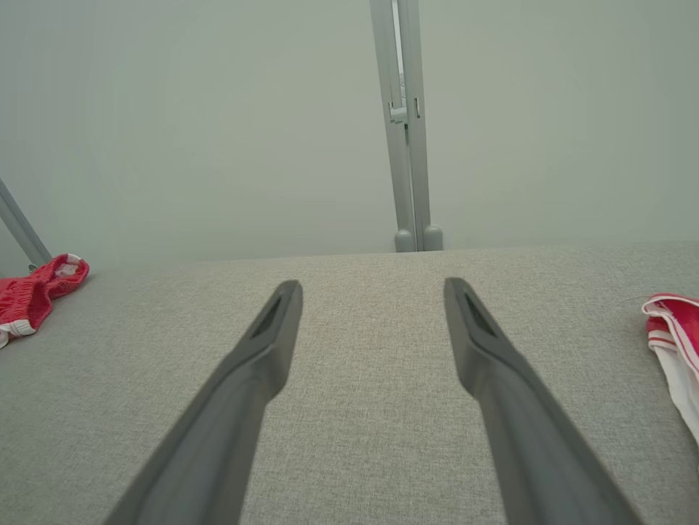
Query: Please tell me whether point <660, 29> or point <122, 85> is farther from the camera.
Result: It's point <122, 85>.
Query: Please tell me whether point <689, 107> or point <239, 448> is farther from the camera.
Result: It's point <689, 107>.
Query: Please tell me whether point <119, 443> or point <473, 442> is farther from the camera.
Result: It's point <119, 443>.
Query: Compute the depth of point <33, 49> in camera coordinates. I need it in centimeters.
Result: Close to 69.9 cm.
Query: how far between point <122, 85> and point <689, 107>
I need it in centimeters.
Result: Best guess: 103.0 cm.
